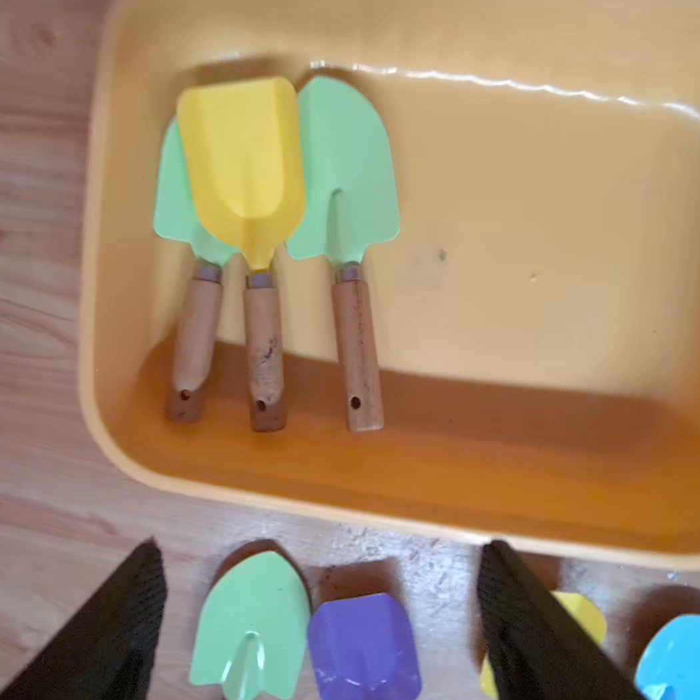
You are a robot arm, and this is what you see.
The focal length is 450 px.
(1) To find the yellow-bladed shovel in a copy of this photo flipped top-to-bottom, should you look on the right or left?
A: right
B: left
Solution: B
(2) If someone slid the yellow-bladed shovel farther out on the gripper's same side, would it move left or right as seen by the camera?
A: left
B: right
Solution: A
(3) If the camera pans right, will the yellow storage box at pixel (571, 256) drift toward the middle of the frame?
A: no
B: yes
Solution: B
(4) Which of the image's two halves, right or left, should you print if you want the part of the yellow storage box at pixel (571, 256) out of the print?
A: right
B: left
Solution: B
